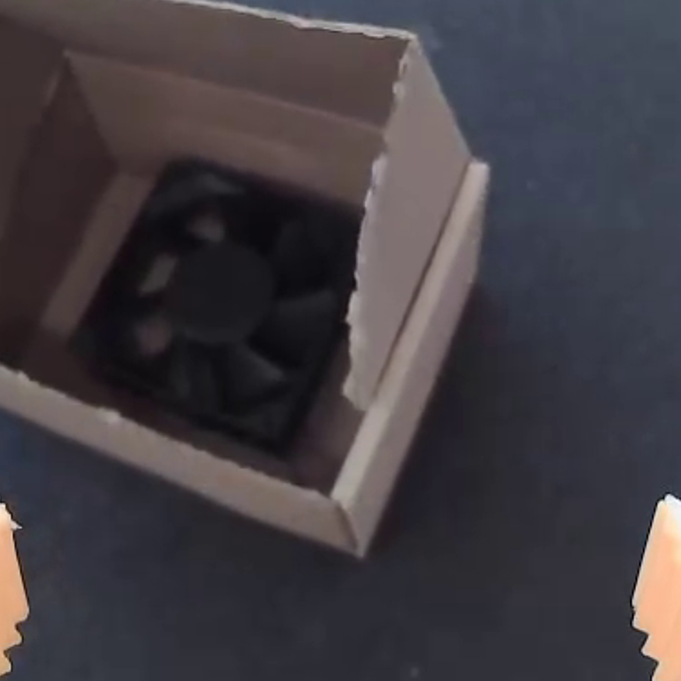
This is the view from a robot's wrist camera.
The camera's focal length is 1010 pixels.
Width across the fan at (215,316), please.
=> A gripper closing on the fan at (215,316) needs an opening of about 9.5 cm.
